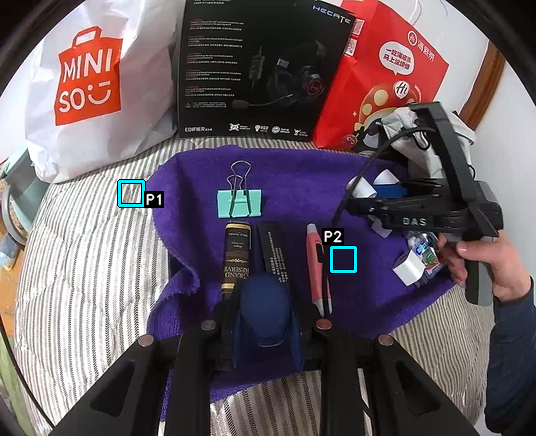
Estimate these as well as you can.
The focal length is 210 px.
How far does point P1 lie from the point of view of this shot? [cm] 19.8
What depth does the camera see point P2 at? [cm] 19.5
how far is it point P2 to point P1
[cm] 24.3
